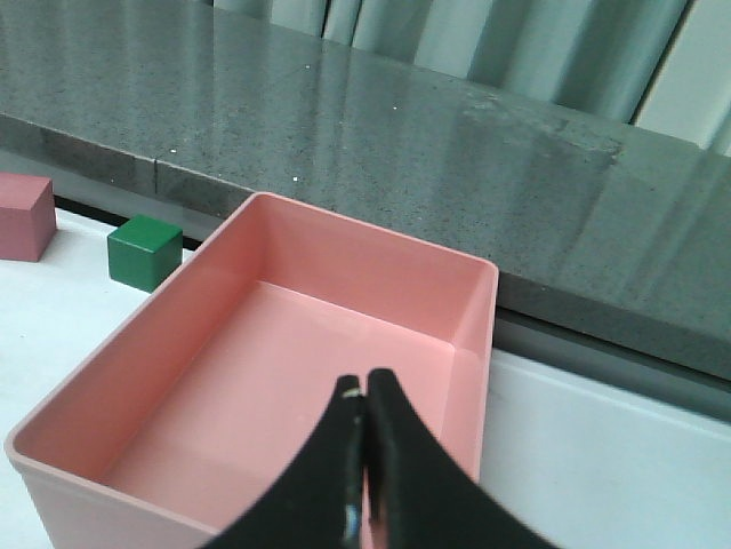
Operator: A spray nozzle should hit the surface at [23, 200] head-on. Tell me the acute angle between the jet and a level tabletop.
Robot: 83 deg
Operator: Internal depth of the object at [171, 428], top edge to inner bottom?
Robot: 3.6 in
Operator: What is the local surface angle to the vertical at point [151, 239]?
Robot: 88 deg
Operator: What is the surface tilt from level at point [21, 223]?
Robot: 84 deg
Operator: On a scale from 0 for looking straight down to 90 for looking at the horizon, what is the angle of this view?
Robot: 55 deg
